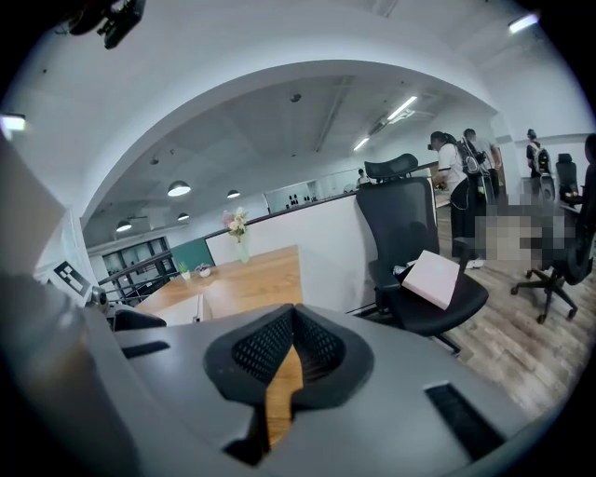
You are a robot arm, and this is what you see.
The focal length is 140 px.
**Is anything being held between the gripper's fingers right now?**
No, nothing is held.

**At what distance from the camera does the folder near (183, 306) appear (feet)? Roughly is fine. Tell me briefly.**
It's about 1 foot away.

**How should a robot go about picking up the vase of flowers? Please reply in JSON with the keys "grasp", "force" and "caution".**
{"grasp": "close around the body of the vase, below the blooms", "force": "gentle", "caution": "keep it upright and avoid crushing the flowers, as the vase may be breakable and hold water"}

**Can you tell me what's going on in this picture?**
A fisheye view past a gripper shows a bright office with a wooden desk, black office chairs and a few people standing in the background on the right.

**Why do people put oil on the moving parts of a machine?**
Oil reduces friction, so the parts move smoothly and wear out more slowly.

